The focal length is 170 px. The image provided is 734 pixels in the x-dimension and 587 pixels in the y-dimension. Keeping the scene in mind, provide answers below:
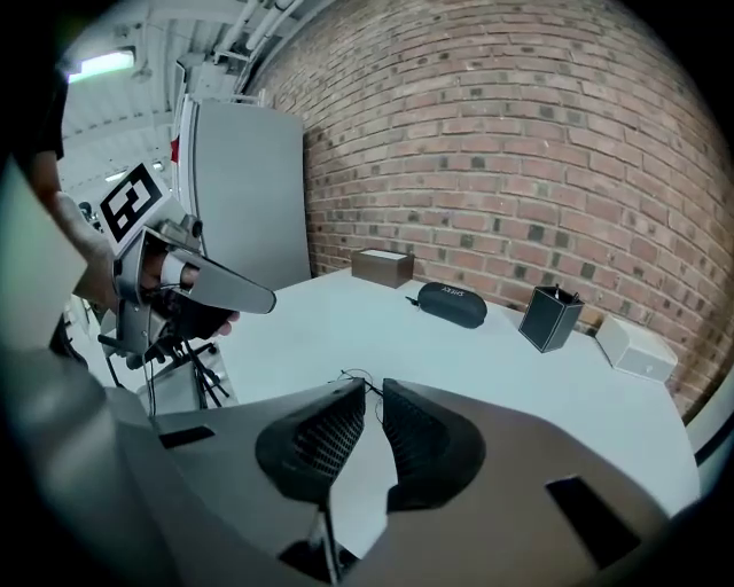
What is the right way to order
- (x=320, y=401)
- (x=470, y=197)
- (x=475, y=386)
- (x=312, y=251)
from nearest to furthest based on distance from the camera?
(x=320, y=401)
(x=475, y=386)
(x=470, y=197)
(x=312, y=251)

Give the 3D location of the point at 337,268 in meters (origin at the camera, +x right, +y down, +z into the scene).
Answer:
(-0.171, -0.140, 0.900)

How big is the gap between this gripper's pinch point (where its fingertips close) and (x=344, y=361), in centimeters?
19.4

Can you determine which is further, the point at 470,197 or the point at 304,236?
the point at 304,236

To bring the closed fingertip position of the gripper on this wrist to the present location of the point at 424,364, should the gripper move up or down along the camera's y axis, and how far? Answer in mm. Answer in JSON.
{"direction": "down", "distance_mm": 65}

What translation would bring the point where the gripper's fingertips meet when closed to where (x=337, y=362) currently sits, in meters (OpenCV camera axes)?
(-0.049, 0.063, 0.177)

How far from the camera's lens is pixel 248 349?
0.300 meters

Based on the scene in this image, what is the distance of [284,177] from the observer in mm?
659

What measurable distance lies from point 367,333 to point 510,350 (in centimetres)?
30.4

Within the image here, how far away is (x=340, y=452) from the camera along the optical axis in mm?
77

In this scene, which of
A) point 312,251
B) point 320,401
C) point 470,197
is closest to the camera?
point 320,401

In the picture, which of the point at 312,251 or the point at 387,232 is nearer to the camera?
the point at 387,232

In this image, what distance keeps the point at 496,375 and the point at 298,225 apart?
94.0 cm

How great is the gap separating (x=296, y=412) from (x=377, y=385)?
8.08 inches

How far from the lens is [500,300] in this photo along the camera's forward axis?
467 millimetres

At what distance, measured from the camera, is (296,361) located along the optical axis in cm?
28.1

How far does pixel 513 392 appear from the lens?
0.674ft

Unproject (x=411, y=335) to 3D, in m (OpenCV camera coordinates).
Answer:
(0.085, 0.083, 0.349)

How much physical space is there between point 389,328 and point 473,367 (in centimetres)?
18.3

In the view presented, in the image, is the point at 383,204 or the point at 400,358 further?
the point at 383,204

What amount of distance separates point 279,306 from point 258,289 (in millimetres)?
356

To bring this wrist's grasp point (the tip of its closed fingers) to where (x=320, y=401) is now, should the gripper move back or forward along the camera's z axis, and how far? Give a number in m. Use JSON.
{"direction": "back", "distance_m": 0.033}

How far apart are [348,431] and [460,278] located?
0.559 m

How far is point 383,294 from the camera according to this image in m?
0.525

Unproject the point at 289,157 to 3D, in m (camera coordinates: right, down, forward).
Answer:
(-0.374, -0.640, 0.636)

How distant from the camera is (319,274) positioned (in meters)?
1.028

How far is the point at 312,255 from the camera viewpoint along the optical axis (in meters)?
1.005
